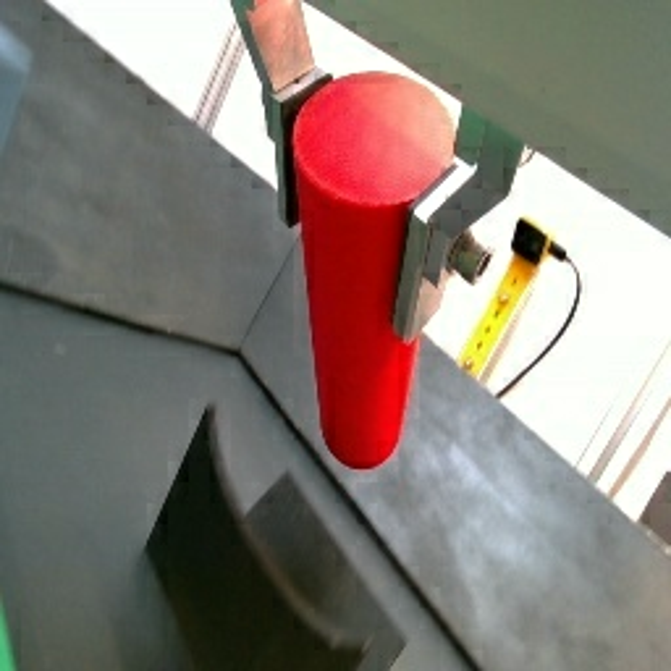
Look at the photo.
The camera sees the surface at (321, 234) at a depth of 12 centimetres.
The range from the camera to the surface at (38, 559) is 19 centimetres.
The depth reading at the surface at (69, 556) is 20 centimetres.
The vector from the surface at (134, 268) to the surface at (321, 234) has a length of 35 centimetres.
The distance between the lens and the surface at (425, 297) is 12 centimetres.
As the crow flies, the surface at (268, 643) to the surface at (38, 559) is 11 centimetres.
